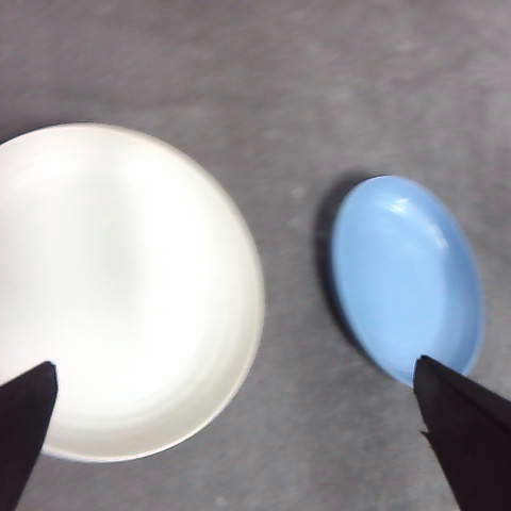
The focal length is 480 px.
the white plate @ x=93, y=289 side-to-side offset (centimetres; use signs: + is right) = -9
the blue plate @ x=408, y=275 fingertip range (centimetres) = 38
axial distance tip to the white plate @ x=93, y=289 (centimetres) = 17
